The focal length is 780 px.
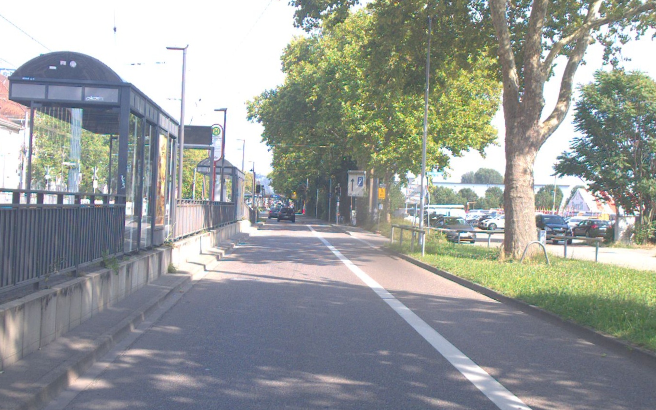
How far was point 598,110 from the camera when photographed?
4326 centimetres

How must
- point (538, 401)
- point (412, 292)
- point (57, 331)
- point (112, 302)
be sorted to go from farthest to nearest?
point (412, 292)
point (112, 302)
point (57, 331)
point (538, 401)

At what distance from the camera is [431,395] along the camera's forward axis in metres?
6.31

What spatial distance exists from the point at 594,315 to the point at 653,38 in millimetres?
20028

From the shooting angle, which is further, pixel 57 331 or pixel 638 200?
pixel 638 200

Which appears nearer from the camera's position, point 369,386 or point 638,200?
point 369,386

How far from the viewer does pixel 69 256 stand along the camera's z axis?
27.1ft

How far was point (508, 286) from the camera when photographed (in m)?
13.6

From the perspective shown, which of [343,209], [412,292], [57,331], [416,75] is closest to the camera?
[57,331]

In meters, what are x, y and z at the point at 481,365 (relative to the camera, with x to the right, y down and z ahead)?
(1.48, 1.47, 7.55)

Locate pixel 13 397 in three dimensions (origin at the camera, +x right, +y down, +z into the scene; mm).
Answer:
(-2195, 1279, 5344)

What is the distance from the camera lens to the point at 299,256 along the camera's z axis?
22571 mm

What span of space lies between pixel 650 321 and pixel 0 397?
712 cm

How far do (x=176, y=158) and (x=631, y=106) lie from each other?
116 feet

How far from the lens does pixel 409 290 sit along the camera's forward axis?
1400cm

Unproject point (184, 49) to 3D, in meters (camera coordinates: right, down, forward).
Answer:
(-3.60, -3.71, 19.31)

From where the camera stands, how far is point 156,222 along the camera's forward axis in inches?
573

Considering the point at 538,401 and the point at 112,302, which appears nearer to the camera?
the point at 538,401

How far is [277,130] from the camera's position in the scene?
64.1 metres

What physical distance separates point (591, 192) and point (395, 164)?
1238cm

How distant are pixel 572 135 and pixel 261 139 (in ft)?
92.8

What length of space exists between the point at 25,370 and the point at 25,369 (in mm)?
14

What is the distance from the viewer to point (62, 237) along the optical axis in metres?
8.26
